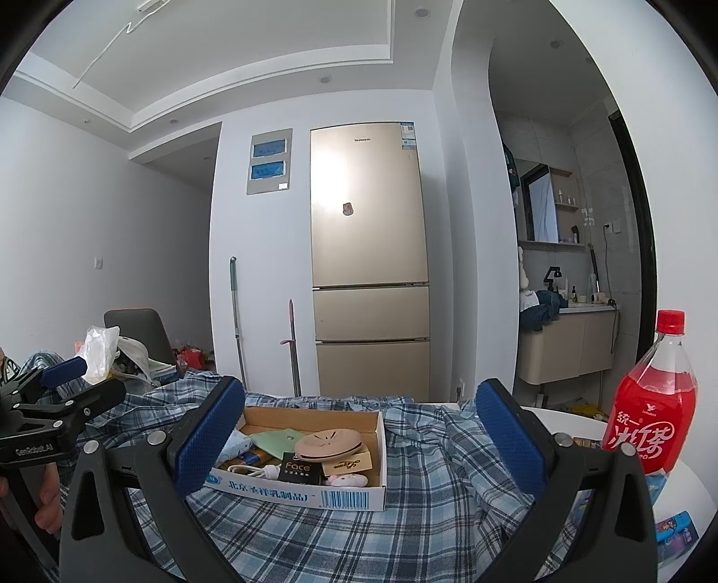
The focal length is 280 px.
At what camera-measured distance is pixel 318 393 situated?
5.841ft

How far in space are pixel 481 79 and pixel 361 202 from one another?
3.687 ft

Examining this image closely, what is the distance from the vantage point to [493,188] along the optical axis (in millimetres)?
1216

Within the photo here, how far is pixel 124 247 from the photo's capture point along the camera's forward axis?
2025 mm

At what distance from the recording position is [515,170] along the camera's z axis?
126.2 cm

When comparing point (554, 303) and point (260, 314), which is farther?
point (260, 314)

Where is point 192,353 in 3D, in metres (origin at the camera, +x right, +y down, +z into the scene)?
(-1.865, 0.611, 2.663)

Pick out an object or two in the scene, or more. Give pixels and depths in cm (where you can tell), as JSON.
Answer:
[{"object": "white table", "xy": [691, 480]}, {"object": "white cable", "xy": [251, 471]}, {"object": "red drink bottle", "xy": [648, 408]}, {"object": "open cardboard box", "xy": [314, 493], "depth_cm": 22.9}, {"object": "blue plaid shirt", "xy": [403, 528], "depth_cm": 20.1}, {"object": "beige round case", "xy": [329, 441], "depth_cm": 29.3}]

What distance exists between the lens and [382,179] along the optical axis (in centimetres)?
119.1

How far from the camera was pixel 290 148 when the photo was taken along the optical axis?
1723mm

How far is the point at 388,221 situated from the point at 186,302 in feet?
9.77

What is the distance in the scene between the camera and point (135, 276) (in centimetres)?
219.3

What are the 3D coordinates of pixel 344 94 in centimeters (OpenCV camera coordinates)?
(-10.0, -155.6, 167.1)

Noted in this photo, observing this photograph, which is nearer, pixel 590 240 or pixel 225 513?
pixel 225 513

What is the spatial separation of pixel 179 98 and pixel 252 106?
2.230 feet

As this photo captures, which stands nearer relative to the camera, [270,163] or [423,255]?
[423,255]

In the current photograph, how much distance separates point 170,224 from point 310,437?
11.322 ft

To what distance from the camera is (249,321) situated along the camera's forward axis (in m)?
1.81
